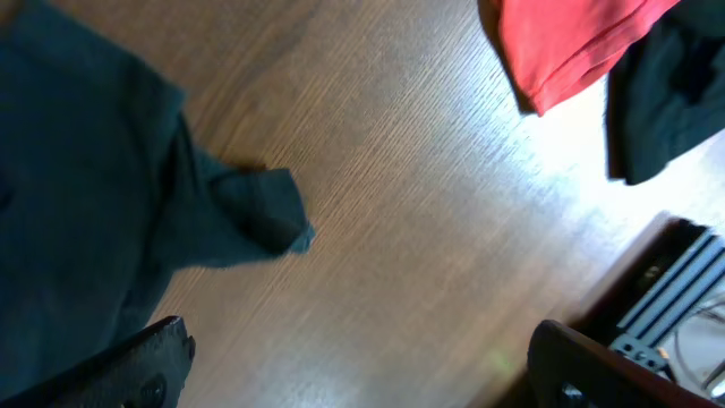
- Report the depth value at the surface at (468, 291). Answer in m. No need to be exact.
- 0.28 m.
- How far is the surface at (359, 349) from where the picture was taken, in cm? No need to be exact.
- 28 cm.
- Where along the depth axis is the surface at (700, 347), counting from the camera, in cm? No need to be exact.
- 32 cm.
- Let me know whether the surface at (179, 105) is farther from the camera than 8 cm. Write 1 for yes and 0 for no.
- 1
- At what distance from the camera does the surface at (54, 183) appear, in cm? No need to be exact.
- 16 cm.
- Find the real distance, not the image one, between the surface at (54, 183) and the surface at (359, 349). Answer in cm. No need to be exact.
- 22 cm.
